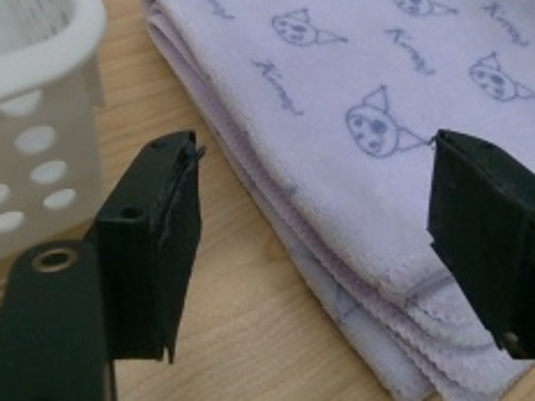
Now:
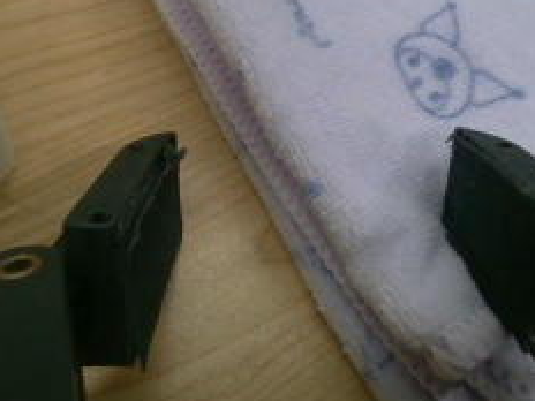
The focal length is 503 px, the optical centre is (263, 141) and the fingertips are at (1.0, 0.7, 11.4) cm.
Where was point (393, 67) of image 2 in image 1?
[344, 127]
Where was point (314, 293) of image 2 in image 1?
[303, 275]
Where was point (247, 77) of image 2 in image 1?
[250, 133]
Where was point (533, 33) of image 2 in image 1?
[441, 101]
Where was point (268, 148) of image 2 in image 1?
[265, 175]
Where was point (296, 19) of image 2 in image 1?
[281, 98]
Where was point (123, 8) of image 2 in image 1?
[166, 97]
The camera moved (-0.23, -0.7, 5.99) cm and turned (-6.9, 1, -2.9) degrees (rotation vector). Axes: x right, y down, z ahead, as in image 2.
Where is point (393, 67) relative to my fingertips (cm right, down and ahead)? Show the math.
In image 1: (344, 127)
Lens distortion: small
With the camera's turn undone = (344, 127) rotated by (6.9, -1, 2.9) degrees = (338, 70)
Shift in x = 338 - 393 = -55 px
Pixels from centre = 338 - 263 = 75 px
Depth = (focal length · move right - pixels from centre · move ahead) / shift = (503 · (-0.23) - 75 · 5.99) / (-55) = (-115.69 - 449.25) / (-55) = -564.94 / (-55) = 10.3 cm
Right of the camera = (x - centre x) · depth / focal length = (393 - 263) · 10.3 / 503 = 2.7 cm
Down from the camera = (y - centre y) · depth / focal length = (67 - 141) · 10.3 / 503 = -1.5 cm
Offset = (right, down, depth) - fingertips = (2.7, -1.5, 10.3) - (1.0, 0.7, 11.4) = (1.7, -2.2, -1.1) cm
Would the fingertips close on that exact spot? no
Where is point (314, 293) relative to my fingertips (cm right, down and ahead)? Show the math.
In image 1: (303, 275)
Lens distortion: small
With the camera's turn undone = (303, 275) rotated by (6.9, -1, 2.9) degrees = (288, 213)
Shift in y = 213 - 293 = -80 px
Pixels from centre = 213 - 141 = 72 px
Depth = (focal length · move down - pixels from centre · move ahead) / shift = (503 · (-0.7) - 72 · 5.99) / (-80) = (-352.1 - 431.28) / (-80) = -783.38 / (-80) = 9.8 cm
Right of the camera = (x - centre x) · depth / focal length = (314 - 263) · 9.8 / 503 = 1.0 cm
Down from the camera = (y - centre y) · depth / focal length = (293 - 141) · 9.8 / 503 = 3.0 cm
Offset = (right, down, depth) - fingertips = (1.0, 3.0, 9.8) - (1.0, 0.7, 11.4) = (0.0, 2.3, -1.6) cm
Would the fingertips close on that exact spot? maybe
